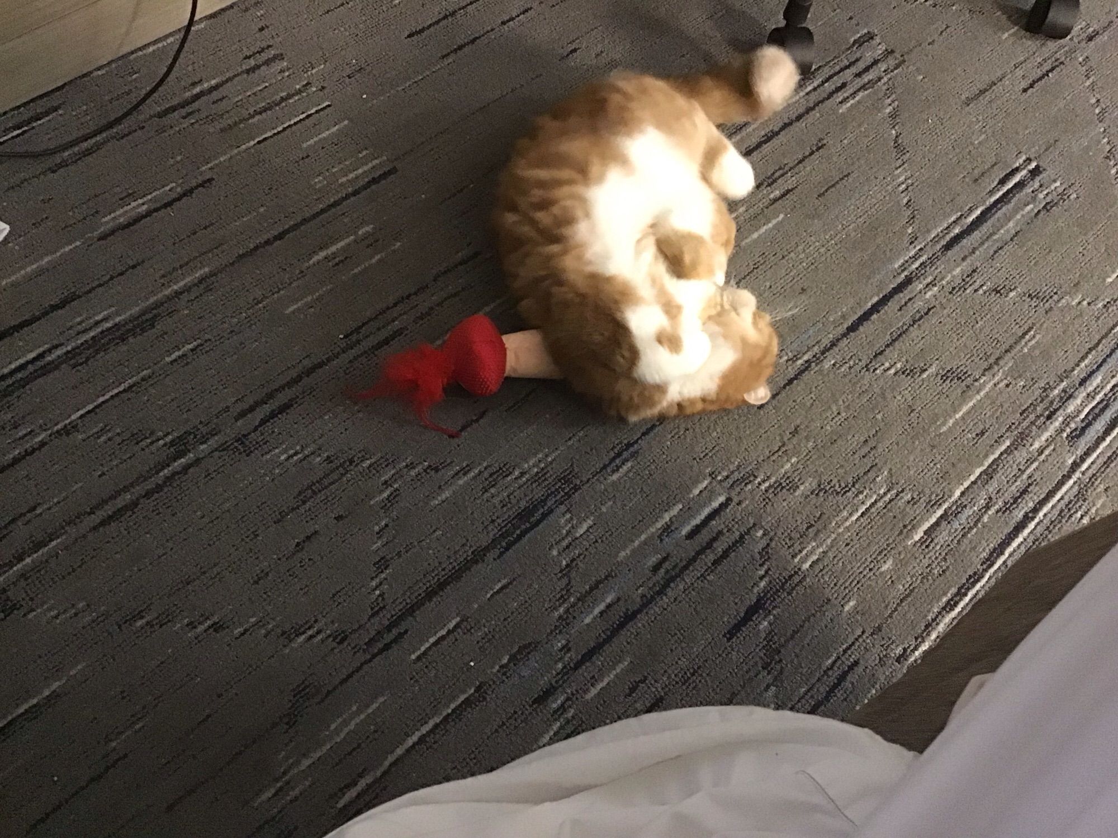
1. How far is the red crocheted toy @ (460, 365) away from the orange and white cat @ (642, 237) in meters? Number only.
0.22
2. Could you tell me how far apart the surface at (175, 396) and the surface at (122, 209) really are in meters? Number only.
0.23
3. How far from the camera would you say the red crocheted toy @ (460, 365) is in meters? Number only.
1.35
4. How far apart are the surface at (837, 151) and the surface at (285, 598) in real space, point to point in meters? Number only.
0.81
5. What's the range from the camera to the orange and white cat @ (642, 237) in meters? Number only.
1.37
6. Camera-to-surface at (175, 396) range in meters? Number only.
1.37
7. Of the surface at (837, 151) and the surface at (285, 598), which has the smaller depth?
surface at (285, 598)
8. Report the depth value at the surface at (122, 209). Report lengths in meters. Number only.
1.46
